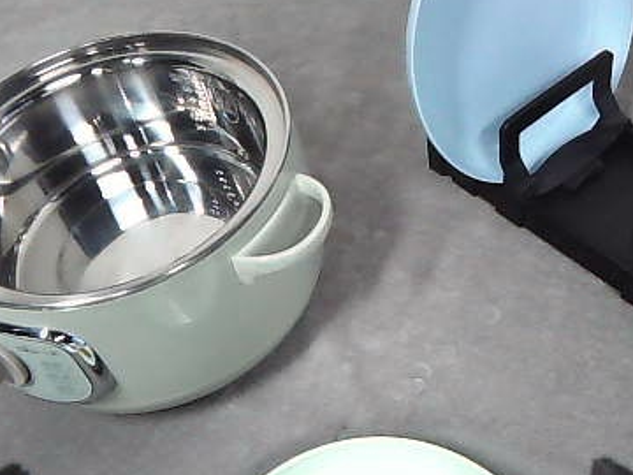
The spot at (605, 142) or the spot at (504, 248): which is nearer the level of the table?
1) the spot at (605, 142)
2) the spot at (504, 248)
2
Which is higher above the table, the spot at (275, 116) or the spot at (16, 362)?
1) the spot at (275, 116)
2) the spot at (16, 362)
1
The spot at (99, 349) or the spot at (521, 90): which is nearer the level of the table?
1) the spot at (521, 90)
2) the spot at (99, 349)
1
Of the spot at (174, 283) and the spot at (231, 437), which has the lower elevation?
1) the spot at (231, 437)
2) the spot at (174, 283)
1
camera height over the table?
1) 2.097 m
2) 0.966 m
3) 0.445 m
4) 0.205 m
3
